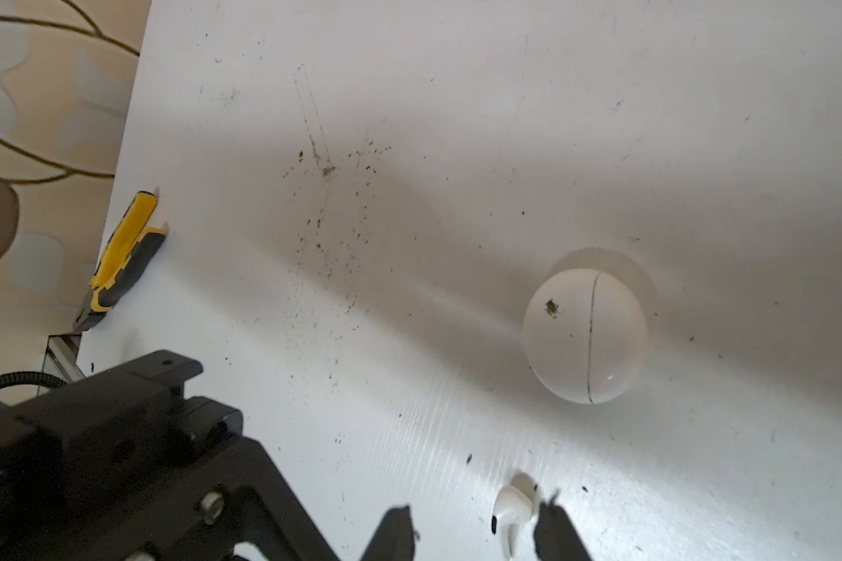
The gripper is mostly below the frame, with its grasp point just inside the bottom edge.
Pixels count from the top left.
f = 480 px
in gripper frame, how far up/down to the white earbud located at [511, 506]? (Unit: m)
Move 0.093m down.

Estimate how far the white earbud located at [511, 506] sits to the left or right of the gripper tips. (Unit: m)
My estimate is 0.019m to the right.

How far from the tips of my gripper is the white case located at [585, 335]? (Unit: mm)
roughly 101mm

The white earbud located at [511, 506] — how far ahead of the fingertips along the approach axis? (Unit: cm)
7.8cm more.

